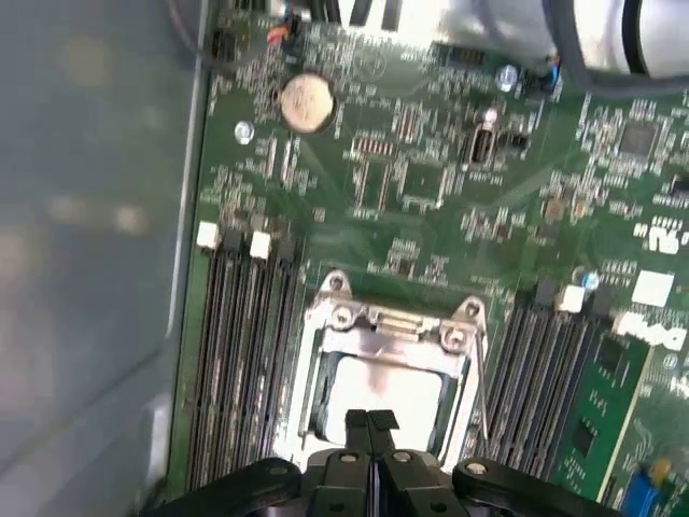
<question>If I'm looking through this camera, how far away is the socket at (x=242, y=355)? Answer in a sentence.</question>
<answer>The socket at (x=242, y=355) appears at a camera distance of 0.186 m.</answer>
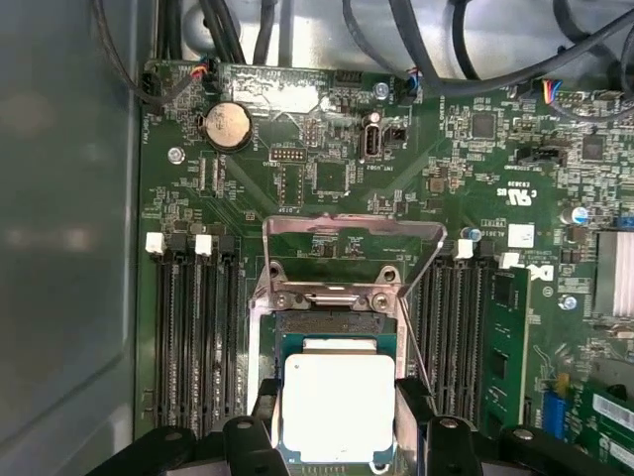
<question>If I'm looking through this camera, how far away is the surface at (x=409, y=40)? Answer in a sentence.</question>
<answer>The surface at (x=409, y=40) appears at a camera distance of 0.143 m.</answer>
